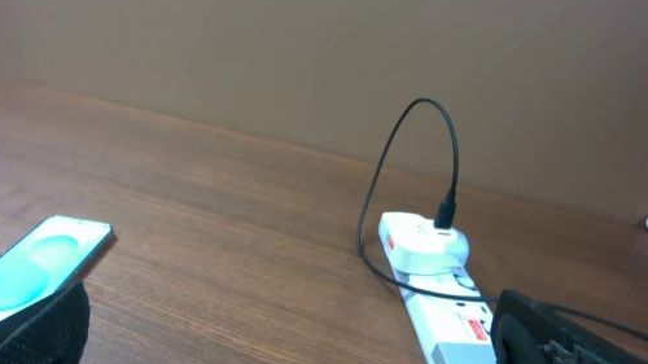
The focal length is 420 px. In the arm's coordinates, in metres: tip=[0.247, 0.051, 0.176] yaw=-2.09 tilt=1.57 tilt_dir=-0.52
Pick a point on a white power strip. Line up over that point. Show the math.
White power strip: at (427, 251)
Going straight down, the gripper lands: below the image
Gap right in the image ~ 0.131 m
Gap up in the image ~ 0.216 m
Image right, in the arm's axes = (cos(yaw), sin(yaw)) = (cos(-2.09), sin(-2.09)) = (-0.496, -0.868)
Image up, in the arm's axes = (-sin(yaw), cos(yaw)) = (0.868, -0.496)
Move = gap right * image right + gap up * image up = 0.131 * (-0.496, -0.868) + 0.216 * (0.868, -0.496) = (0.123, -0.221) m
Goal = tip + move = (0.247, 0.051) + (0.123, -0.221) = (0.370, -0.170) m
Length of the move = sqrt(0.123**2 + (-0.221)**2) = 0.253 m
Lined up before the move (within 0.02 m)? 0.253 >= 0.02, so no
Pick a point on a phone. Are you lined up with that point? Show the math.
Phone: at (43, 261)
Going straight down, the gripper lands: below the image
Gap right in the image ~ -0.188 m
Gap up in the image ~ 0.209 m
Image right, in the arm's axes = (cos(yaw), sin(yaw)) = (cos(-2.09), sin(-2.09)) = (-0.496, -0.868)
Image up, in the arm's axes = (-sin(yaw), cos(yaw)) = (0.868, -0.496)
Move = gap right * image right + gap up * image up = -0.188 * (-0.496, -0.868) + 0.209 * (0.868, -0.496) = (0.275, 0.060) m
Goal = tip + move = (0.247, 0.051) + (0.275, 0.060) = (0.522, 0.111) m
Length of the move = sqrt(0.275**2 + 0.060**2) = 0.281 m
Lined up (within 0.02 m)? 0.281 >= 0.02, so no
